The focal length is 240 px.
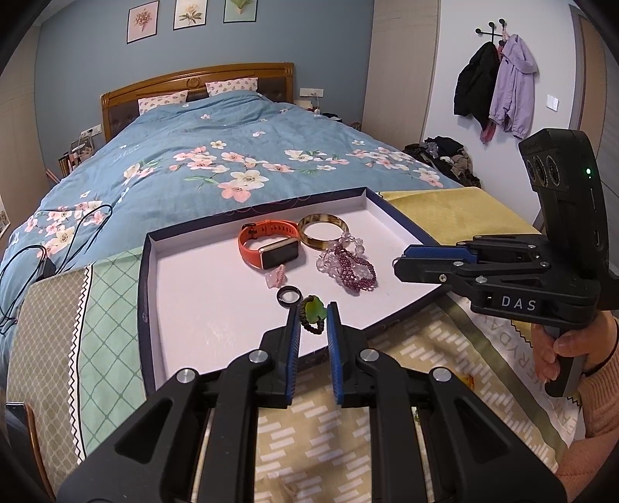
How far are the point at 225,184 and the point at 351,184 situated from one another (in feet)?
1.020

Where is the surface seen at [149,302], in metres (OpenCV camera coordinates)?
(-0.147, 0.048, 0.175)

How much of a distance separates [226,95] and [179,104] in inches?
15.08

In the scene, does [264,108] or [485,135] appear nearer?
[485,135]

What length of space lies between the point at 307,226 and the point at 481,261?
8.14 inches

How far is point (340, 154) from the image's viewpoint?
2.774ft

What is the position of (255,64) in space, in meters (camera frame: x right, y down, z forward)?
(-0.502, -1.642, 1.601)

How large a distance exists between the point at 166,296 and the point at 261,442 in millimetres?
158

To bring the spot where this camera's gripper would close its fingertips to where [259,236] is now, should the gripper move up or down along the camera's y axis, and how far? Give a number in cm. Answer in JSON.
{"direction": "up", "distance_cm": 4.9}

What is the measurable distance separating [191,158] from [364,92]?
2.402 meters

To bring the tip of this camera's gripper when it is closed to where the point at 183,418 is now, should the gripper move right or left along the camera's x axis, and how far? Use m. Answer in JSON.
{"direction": "left", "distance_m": 0.036}

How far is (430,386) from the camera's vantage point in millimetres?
62

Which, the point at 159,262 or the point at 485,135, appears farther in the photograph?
the point at 485,135

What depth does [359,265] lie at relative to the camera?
0.230 m

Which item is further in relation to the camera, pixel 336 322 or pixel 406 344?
pixel 406 344

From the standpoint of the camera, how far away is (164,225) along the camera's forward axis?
0.386 metres

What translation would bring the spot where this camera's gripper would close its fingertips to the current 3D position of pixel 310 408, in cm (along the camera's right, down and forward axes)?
(-0.1, 7.6, 0.9)

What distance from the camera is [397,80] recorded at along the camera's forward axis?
1754 mm

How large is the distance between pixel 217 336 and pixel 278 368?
123 millimetres

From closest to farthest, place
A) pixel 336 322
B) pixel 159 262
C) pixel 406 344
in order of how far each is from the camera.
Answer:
pixel 336 322 < pixel 406 344 < pixel 159 262

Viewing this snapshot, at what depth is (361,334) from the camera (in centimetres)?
9.6

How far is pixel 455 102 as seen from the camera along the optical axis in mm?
1246

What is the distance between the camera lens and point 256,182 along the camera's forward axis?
0.536 metres

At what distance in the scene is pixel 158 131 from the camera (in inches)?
40.20

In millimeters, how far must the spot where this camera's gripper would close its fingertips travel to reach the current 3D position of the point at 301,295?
83

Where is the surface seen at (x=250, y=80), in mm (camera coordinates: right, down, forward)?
(-513, -1413, 1584)

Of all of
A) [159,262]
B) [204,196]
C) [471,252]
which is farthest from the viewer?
[204,196]
